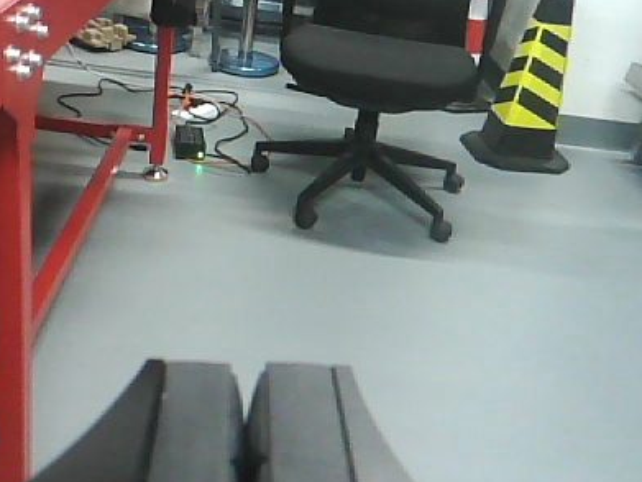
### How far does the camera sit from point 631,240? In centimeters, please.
about 259.9 centimeters

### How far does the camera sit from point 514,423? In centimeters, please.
about 165.1 centimeters

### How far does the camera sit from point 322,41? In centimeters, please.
about 225.2 centimeters

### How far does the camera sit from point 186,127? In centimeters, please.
about 274.2 centimeters

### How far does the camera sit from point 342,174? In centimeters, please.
about 240.3 centimeters

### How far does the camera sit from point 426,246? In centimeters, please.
about 232.6 centimeters

